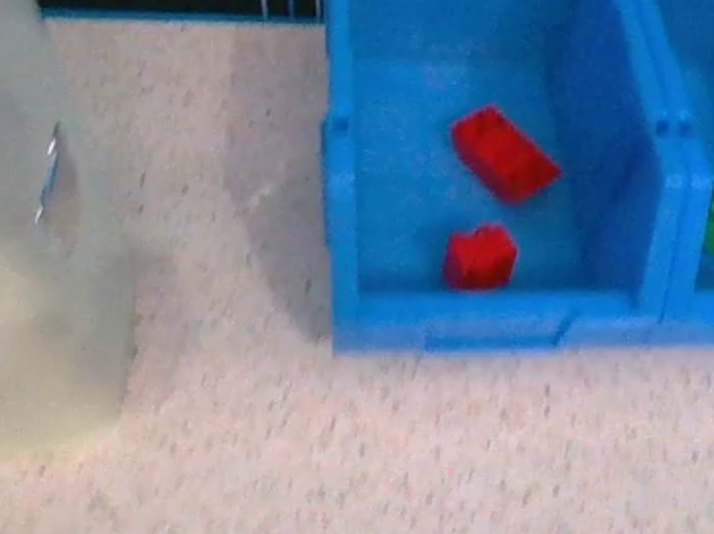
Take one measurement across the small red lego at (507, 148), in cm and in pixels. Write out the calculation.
Actual size ≈ 3.7 cm
Edges: (479, 177), (524, 133)
Apparent size = √((524 − 479)² + (177 − 133)²) = 63 px
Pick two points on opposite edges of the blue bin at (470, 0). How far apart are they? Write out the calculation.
Actual size ≈ 15.3 cm
Edges: (326, 119), (671, 119)
Apparent size = 671 − 326 = 345 px
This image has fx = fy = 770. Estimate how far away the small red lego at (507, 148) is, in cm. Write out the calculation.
Distance from the camera = focal length × actual size ÷ apparent size = 770 × 3.7 ÷ 63 = 45.2 cm
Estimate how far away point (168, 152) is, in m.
0.454
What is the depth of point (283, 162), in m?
0.456
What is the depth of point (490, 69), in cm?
49.8
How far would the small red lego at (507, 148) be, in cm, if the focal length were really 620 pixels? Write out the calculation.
Distance from the camera = focal length × actual size ÷ apparent size = 620 × 3.7 ÷ 63 = 36.4 cm
